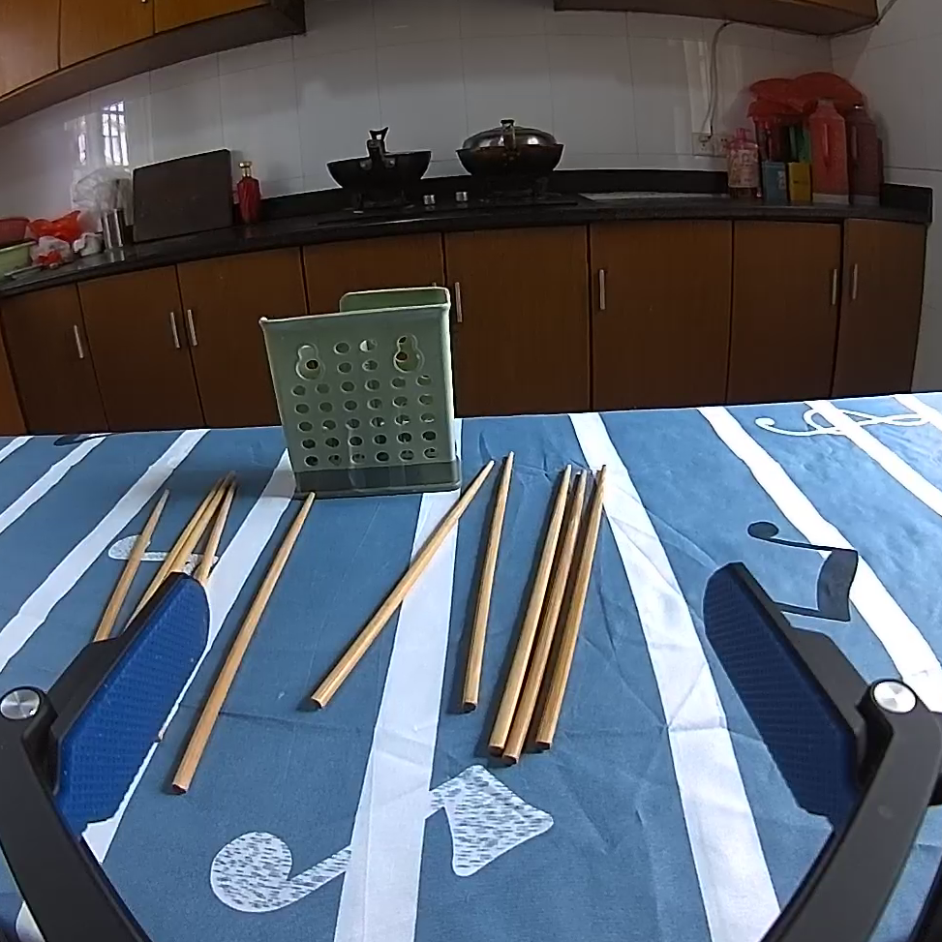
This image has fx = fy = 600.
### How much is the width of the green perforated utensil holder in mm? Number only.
125

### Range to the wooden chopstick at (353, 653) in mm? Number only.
278

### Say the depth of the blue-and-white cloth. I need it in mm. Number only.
175

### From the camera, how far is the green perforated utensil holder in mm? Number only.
411

